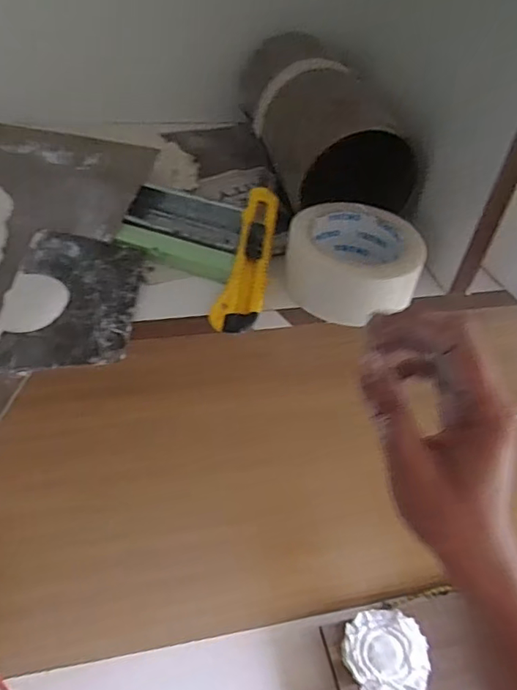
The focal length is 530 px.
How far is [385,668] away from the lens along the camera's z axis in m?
1.163

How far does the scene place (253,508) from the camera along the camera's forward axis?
1037mm

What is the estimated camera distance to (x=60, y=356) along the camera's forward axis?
1.231ft

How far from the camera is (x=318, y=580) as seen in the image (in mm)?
1060

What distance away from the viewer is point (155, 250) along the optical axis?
1.482ft

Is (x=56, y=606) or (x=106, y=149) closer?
(x=106, y=149)

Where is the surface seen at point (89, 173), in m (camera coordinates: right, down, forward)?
(-0.157, -0.159, 0.494)

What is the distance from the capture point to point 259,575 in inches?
42.53

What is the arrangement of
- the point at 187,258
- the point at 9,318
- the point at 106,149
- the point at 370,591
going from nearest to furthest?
the point at 9,318, the point at 187,258, the point at 106,149, the point at 370,591

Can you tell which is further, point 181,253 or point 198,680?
point 198,680

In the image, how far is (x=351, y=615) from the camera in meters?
1.252

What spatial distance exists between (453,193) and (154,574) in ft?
3.099

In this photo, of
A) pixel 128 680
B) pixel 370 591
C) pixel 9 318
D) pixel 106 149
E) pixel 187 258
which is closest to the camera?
pixel 9 318

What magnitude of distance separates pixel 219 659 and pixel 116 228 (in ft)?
3.600

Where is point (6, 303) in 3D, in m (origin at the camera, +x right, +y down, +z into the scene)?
(-0.188, -0.031, 0.396)

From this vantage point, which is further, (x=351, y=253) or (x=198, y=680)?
(x=198, y=680)

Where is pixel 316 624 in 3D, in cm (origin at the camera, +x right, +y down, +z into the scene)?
(13.5, 64.8, 123.4)

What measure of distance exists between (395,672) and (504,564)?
105.5 centimetres

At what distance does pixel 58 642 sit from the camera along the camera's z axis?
1.037 metres

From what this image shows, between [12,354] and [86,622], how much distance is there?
2.924 ft

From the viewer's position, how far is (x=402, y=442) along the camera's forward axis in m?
0.281

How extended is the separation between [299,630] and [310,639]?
1.30 inches

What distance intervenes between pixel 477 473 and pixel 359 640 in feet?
3.639
